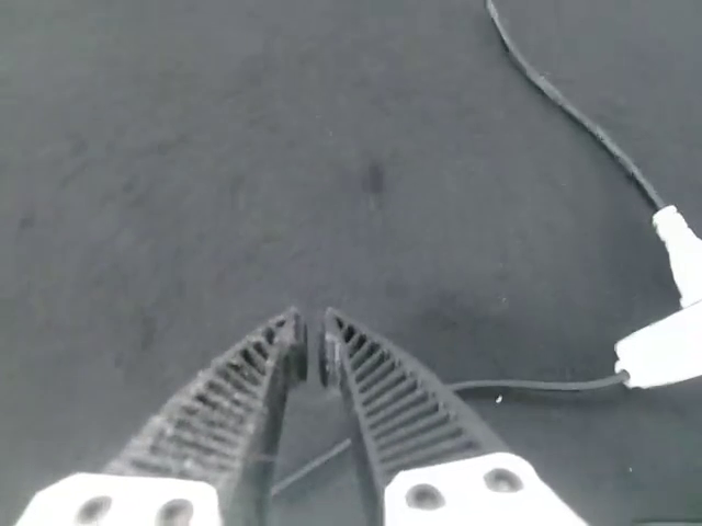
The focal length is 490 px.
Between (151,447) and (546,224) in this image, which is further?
(546,224)

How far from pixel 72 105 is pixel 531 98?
0.221 meters

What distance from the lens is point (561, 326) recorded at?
0.202m

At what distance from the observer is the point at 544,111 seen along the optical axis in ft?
0.781

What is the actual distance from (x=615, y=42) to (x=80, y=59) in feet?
0.876

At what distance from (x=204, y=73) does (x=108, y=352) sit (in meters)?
0.140

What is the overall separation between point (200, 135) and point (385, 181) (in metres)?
0.090

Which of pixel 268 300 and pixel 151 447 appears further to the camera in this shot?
pixel 268 300

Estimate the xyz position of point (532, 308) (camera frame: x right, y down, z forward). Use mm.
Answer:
(71, 18, 203)

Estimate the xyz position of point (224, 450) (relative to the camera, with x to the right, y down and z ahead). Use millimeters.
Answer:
(-23, 32, 84)

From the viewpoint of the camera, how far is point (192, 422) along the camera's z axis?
0.293 ft

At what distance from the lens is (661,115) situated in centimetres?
23.5

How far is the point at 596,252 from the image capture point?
0.700 ft

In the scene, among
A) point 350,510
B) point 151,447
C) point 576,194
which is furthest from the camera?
point 576,194

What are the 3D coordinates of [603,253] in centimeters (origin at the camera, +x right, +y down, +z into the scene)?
(10.5, -0.4, 21.3)

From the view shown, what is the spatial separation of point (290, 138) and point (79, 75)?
0.360 ft

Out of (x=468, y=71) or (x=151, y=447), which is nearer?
(x=151, y=447)

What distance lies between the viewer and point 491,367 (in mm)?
196

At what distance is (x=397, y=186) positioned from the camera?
222 millimetres

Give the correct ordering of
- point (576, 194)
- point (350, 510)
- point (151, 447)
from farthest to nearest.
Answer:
point (576, 194) → point (350, 510) → point (151, 447)

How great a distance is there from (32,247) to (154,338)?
0.071 m

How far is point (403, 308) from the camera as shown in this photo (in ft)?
0.667

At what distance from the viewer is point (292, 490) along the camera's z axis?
18.0cm
